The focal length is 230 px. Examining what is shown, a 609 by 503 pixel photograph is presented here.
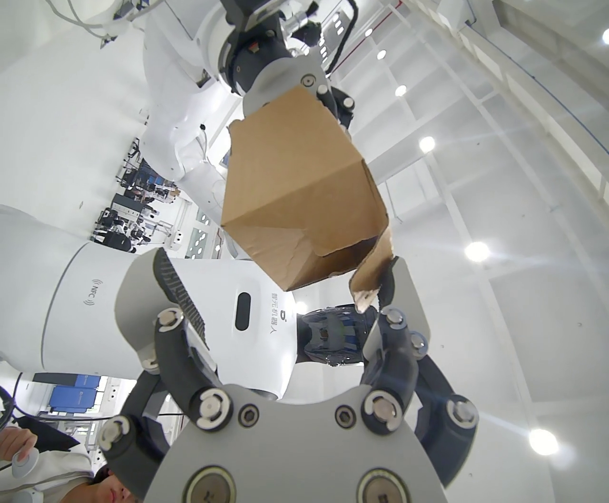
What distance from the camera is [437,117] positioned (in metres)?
4.51

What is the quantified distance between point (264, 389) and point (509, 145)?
5.12 m

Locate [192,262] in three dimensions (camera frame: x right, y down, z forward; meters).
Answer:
(-0.201, 0.010, 0.436)

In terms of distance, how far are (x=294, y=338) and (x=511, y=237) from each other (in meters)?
4.26

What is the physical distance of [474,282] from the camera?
352.2 centimetres

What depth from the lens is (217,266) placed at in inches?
17.56

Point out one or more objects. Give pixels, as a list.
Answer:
- carton (295,190)

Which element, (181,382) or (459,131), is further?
(459,131)

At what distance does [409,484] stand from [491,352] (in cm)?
441.1

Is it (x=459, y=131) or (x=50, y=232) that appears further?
(x=459, y=131)

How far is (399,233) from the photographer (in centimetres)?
459.5

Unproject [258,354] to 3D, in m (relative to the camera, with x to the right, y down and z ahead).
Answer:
(-0.066, 0.167, 0.389)

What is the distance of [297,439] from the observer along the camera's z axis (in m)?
0.06

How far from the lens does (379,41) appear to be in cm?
620.1

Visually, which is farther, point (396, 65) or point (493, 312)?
point (396, 65)

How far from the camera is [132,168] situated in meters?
5.25

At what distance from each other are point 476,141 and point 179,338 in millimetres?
5445

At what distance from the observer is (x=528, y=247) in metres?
3.04
